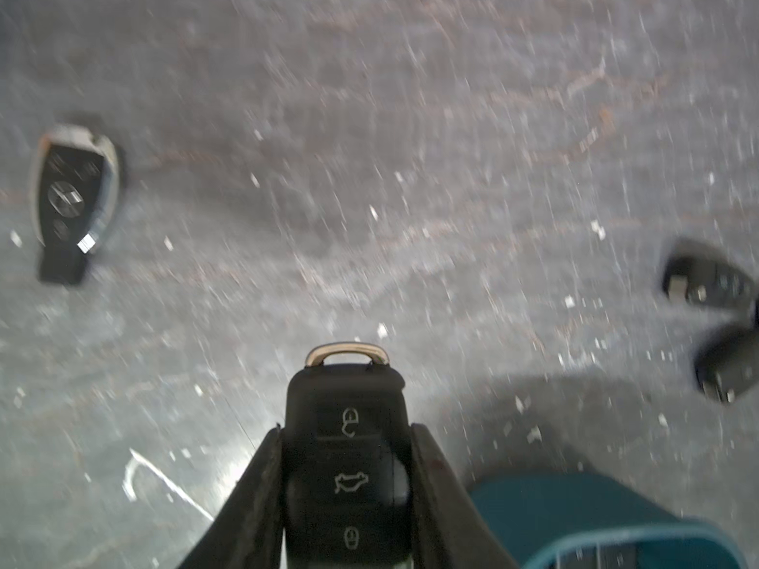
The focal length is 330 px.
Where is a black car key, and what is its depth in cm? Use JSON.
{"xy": [700, 280], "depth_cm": 22.6}
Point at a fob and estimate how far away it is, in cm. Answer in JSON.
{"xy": [74, 173], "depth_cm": 16.1}
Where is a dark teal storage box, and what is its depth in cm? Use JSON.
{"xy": [551, 515], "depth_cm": 17.8}
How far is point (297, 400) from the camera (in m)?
0.085
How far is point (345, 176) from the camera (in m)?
0.197
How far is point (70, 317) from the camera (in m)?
0.175
